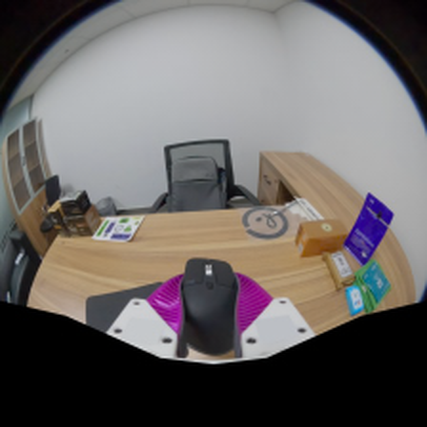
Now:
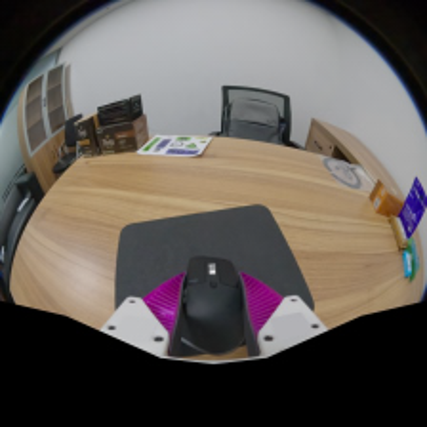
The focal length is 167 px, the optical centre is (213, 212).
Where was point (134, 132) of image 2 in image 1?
[87, 223]
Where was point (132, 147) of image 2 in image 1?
[89, 233]
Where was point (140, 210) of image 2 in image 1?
[95, 287]
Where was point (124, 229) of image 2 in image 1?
[88, 299]
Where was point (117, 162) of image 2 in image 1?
[81, 246]
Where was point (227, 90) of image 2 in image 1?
[170, 149]
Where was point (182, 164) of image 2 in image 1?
[119, 249]
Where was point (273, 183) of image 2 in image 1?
[178, 259]
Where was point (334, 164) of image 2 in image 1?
[256, 216]
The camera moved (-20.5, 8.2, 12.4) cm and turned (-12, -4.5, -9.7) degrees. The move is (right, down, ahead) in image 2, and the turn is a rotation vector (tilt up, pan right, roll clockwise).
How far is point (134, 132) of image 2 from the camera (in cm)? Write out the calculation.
In image 1: (87, 223)
Lens distortion: too large to triangulate
Depth by eye ≈ 39.3 cm
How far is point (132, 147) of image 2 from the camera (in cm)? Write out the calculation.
In image 1: (89, 233)
Lens distortion: too large to triangulate
Depth by eye ≈ 42.7 cm
